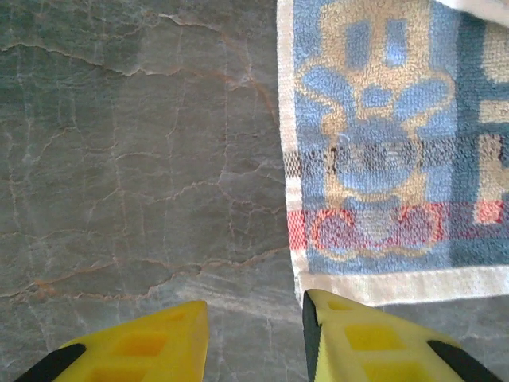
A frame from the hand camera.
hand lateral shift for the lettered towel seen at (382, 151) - Right 5.1 cm.
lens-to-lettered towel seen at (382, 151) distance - 12.4 cm.
